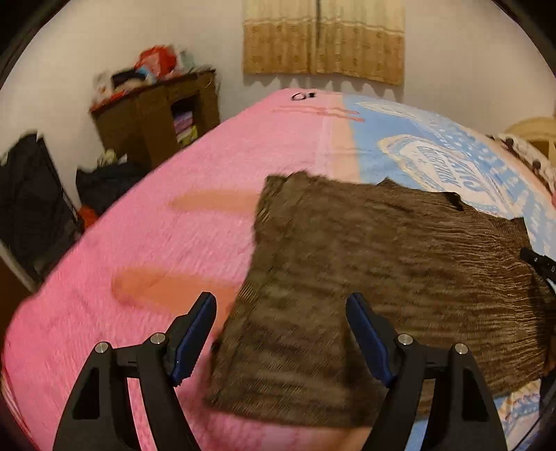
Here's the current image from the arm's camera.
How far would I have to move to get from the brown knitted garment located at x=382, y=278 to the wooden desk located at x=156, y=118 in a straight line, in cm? 163.0
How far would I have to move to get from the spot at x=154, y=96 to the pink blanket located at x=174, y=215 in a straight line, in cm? 146.0
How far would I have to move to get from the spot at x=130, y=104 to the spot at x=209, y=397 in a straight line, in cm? 159.4
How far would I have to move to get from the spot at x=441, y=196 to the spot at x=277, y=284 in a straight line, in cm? 26.9
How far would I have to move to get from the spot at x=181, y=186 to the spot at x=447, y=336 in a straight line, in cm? 32.9
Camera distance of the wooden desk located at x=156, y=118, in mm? 1149
